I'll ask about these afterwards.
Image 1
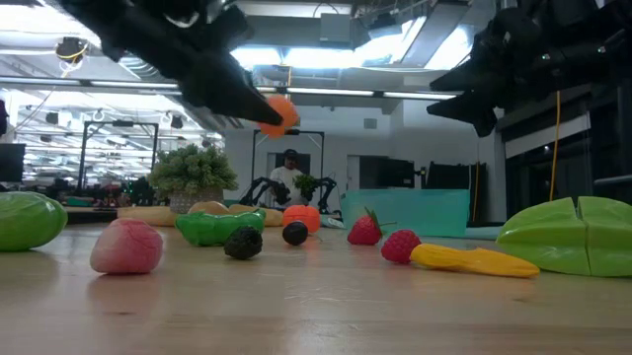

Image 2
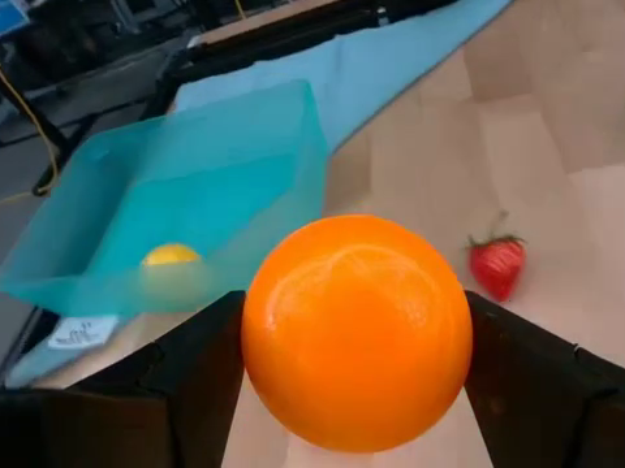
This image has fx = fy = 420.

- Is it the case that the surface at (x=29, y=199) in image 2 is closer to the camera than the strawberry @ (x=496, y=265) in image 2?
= No.
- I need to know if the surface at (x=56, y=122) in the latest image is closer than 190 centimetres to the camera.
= No.
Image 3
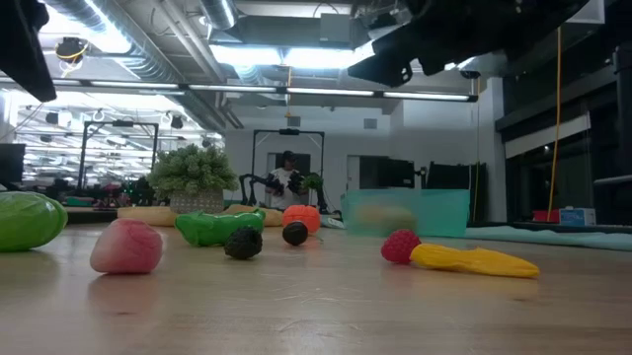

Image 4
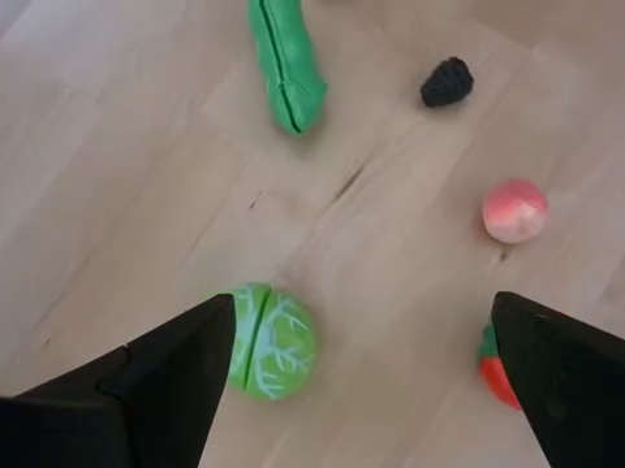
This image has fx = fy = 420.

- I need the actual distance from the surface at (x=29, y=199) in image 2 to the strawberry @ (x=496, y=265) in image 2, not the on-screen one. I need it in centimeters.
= 287.5
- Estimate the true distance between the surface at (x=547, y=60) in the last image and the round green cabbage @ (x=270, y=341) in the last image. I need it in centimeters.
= 21.1
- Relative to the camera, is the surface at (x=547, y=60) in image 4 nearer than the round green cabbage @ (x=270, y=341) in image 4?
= No.
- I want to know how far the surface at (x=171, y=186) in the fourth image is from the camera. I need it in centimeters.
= 21.4
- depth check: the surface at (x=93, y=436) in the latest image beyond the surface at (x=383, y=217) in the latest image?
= No.
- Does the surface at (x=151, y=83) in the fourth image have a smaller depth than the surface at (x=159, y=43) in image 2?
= Yes.
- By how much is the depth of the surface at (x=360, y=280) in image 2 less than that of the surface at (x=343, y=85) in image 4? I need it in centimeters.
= 14.6
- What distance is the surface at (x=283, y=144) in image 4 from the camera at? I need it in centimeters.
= 21.9
